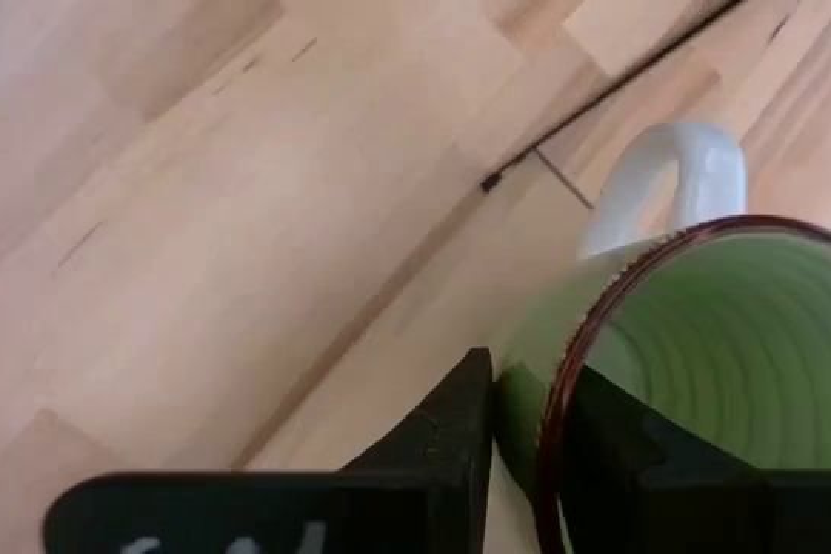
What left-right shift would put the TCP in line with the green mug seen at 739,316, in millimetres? right by 56 millimetres
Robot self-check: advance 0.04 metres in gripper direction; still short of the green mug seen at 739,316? nope
